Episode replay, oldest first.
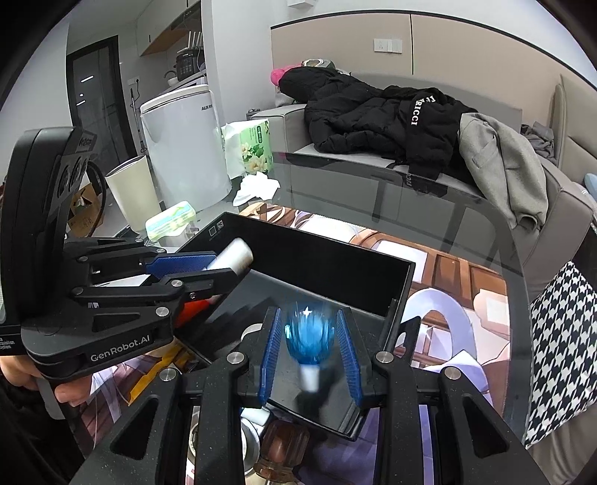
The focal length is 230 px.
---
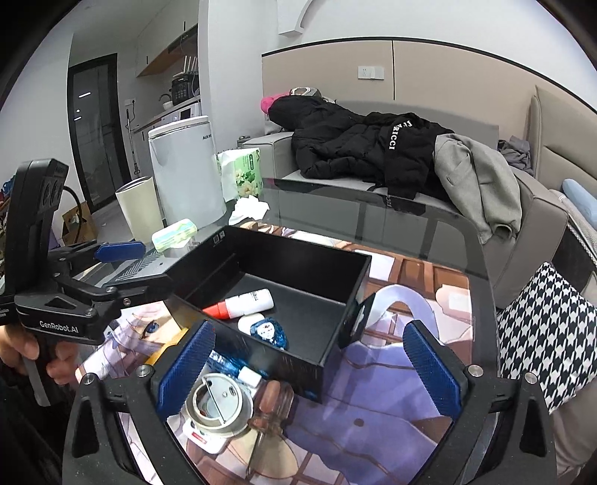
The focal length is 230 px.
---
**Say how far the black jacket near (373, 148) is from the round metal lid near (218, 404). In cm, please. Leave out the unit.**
90.4

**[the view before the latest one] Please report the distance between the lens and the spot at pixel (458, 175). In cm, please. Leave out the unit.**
60.2

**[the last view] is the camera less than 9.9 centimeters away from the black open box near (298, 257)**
no

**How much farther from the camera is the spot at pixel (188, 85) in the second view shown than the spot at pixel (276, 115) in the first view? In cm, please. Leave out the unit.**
50.8

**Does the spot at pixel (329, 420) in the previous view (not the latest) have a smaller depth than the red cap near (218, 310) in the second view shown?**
yes

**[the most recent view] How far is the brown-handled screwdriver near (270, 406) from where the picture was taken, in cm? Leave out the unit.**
14.0

